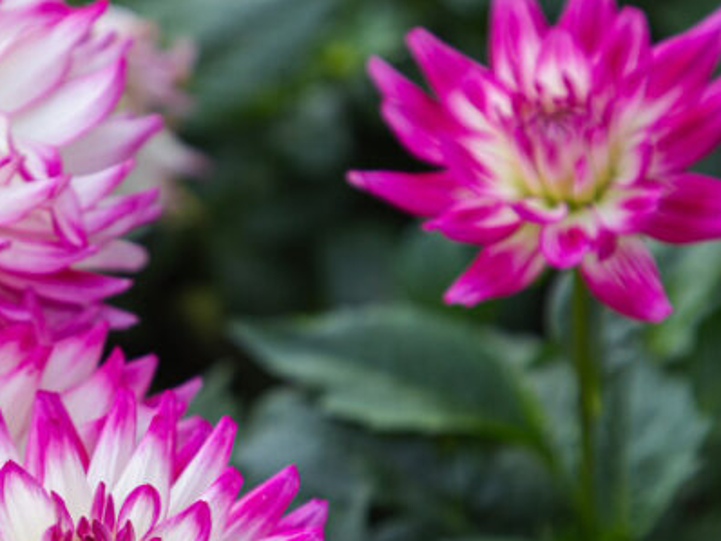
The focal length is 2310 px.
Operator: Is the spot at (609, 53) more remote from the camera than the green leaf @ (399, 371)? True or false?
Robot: false
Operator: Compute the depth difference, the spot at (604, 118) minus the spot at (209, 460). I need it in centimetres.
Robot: Compared with the spot at (209, 460), the spot at (604, 118) is farther from the lens by 4.7 cm.
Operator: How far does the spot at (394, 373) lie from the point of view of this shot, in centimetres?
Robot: The camera sees the spot at (394, 373) at a depth of 44.9 cm.
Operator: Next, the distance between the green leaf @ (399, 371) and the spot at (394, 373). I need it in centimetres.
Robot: A string stretched from the green leaf @ (399, 371) to the spot at (394, 373) would measure 0.1 cm.
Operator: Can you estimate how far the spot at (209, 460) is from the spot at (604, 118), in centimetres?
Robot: The spot at (604, 118) and the spot at (209, 460) sit about 9.4 cm from each other.
